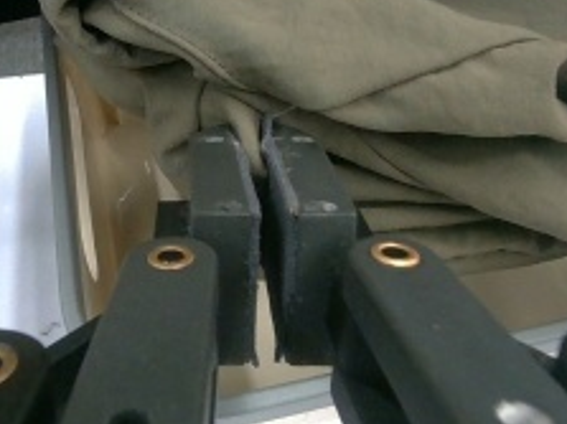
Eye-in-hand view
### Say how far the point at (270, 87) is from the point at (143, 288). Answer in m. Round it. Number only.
0.06

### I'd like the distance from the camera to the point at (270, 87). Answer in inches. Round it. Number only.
4

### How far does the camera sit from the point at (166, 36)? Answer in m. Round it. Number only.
0.10

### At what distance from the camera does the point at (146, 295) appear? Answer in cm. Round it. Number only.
6

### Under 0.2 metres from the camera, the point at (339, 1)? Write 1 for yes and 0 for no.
1

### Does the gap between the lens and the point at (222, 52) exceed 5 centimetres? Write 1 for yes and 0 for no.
1

